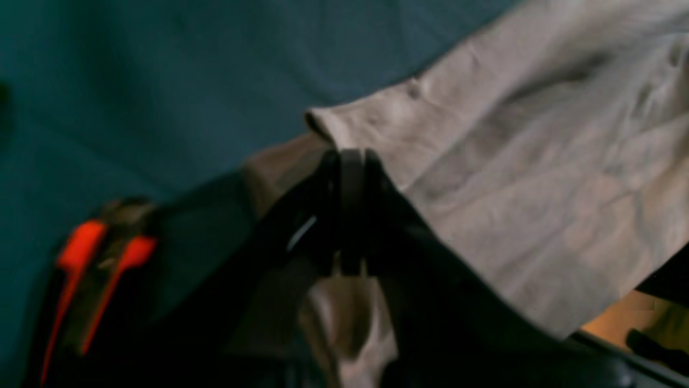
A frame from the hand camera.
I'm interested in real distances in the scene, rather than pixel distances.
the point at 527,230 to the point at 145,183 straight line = 0.239 m
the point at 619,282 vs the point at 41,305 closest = the point at 41,305
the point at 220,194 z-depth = 0.152 m
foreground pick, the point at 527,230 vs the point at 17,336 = the point at 17,336
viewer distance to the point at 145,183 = 0.142 m
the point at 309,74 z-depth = 0.158 m
